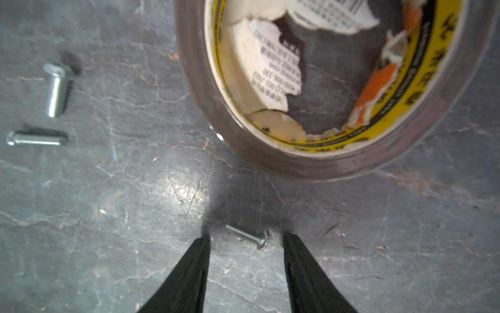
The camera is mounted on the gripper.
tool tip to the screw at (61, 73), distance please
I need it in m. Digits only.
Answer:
0.116
